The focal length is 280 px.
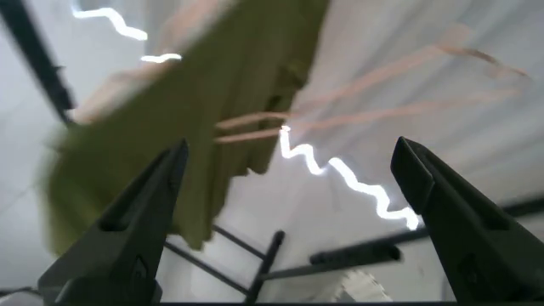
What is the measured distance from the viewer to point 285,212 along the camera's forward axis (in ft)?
3.993

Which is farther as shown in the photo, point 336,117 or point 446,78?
point 336,117

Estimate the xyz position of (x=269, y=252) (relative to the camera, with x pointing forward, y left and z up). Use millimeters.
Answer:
(1103, -3, -401)

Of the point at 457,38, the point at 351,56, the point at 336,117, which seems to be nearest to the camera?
the point at 457,38

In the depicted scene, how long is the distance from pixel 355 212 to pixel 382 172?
23.2cm

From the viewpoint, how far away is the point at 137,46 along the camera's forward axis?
1.338 meters

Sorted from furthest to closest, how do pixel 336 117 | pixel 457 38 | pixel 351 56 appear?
1. pixel 336 117
2. pixel 351 56
3. pixel 457 38

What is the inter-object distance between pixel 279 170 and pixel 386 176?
506mm

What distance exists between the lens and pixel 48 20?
1.243 metres

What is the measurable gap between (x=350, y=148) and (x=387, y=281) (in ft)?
2.077

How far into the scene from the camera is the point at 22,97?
1.068m

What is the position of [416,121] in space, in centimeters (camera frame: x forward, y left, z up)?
(99.9, -54.3, 11.2)

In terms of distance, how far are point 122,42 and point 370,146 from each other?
126.2 centimetres

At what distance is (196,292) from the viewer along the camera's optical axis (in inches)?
38.42

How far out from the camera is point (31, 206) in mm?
933

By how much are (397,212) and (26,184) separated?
1582mm

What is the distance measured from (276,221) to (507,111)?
0.897 meters

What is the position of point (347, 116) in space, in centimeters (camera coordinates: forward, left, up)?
(112.3, -32.3, 14.6)

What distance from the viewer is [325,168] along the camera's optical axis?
1384 mm

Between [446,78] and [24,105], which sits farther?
[24,105]

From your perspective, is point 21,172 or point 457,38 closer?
point 457,38

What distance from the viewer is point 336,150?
1295mm

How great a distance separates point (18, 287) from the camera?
0.837 metres
